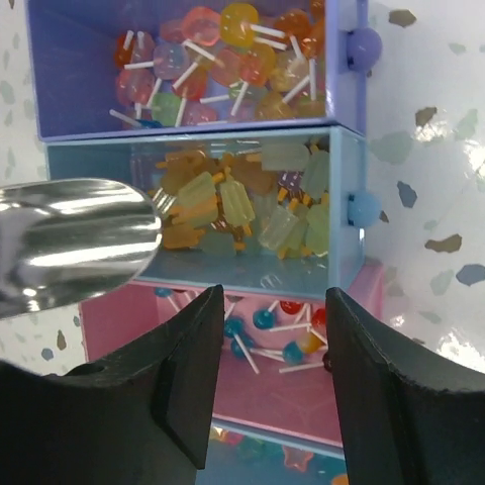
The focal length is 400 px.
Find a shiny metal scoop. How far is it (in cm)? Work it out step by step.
Position in the image: (38, 247)
Opposite edges: (36, 183), (59, 306)
Size in pixels = sqrt((59 - 36)^2 + (306 - 183)^2) = 125 px
Actual size ≈ 5.6 cm
Depth = focal length * actual size / size in pixels = 400 * 5.6 / 125 = 17.9 cm
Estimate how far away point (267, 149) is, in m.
0.221
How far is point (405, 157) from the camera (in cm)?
22.0
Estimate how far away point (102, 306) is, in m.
0.247
